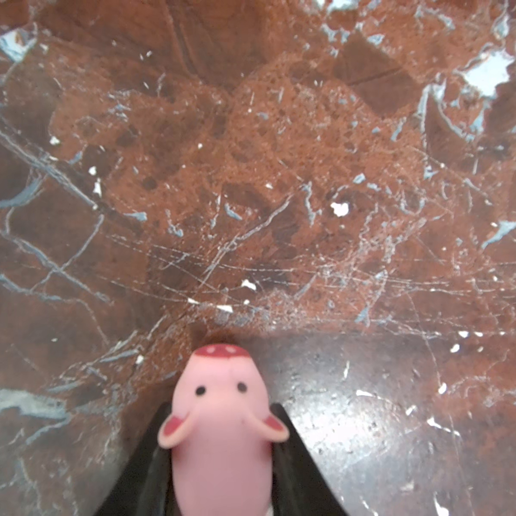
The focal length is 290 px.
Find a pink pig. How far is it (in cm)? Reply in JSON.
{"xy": [220, 428], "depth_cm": 7.5}
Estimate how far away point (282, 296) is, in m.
0.103
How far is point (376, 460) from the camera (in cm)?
10.5
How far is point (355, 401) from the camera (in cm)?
10.5
